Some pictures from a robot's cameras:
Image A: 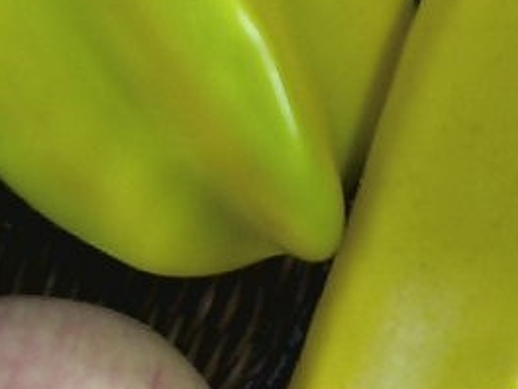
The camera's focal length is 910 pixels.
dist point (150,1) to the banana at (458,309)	6 cm.
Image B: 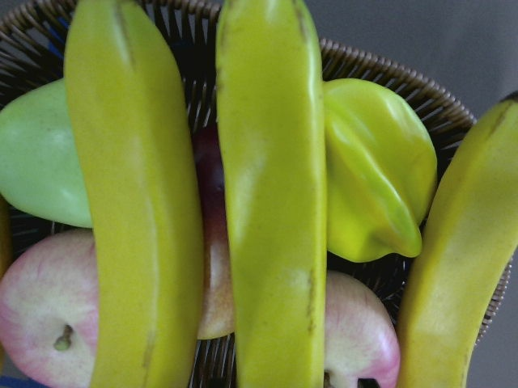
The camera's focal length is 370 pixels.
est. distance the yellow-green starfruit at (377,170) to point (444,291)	8 cm.
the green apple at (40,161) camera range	15 cm.
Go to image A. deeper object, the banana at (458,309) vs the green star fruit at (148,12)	The banana.
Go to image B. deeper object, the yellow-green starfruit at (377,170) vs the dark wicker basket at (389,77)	The dark wicker basket.
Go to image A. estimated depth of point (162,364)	15 cm.
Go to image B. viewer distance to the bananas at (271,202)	13 cm.
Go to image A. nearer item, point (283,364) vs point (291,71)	Point (291,71).
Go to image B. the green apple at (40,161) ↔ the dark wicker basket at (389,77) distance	15 cm.
